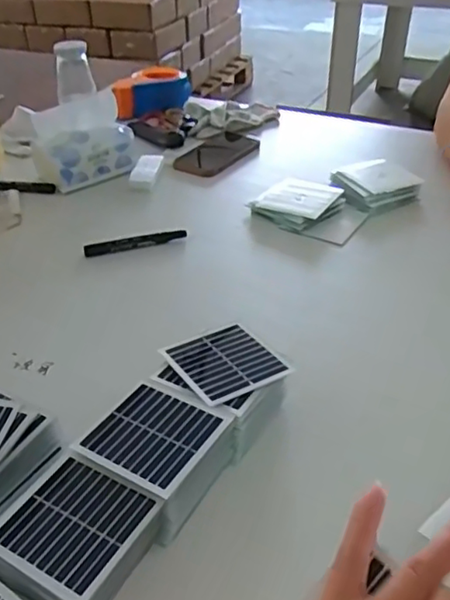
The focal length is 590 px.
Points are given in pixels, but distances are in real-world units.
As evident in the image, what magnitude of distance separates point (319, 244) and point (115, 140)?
1.148ft

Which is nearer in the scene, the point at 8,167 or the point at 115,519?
the point at 115,519

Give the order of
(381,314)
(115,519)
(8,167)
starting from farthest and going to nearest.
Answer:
(8,167), (381,314), (115,519)

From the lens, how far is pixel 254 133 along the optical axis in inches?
41.90

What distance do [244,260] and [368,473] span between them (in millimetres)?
295

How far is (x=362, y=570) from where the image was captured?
284 mm

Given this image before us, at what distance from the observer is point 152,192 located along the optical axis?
870 mm

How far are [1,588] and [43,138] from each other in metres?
0.668

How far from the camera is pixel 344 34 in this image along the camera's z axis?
2.486 m

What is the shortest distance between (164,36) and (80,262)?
222.0 cm

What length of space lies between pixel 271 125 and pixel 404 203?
35.7 cm

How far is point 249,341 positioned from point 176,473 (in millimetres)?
162

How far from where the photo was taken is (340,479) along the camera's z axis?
0.640 metres

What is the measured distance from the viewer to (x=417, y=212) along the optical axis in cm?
82.3

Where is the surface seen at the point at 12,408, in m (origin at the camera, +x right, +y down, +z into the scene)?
(-0.175, 0.089, 0.475)

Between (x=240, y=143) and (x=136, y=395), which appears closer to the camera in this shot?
(x=136, y=395)

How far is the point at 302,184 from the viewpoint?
0.835m

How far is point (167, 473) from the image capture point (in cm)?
41.1

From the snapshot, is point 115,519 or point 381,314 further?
point 381,314

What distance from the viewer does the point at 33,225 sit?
0.812m

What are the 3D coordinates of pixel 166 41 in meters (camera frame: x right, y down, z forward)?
(-0.260, -1.122, 2.692)

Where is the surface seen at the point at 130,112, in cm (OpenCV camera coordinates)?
(-17.2, -33.7, 110.0)

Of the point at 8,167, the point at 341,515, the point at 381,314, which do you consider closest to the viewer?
the point at 341,515
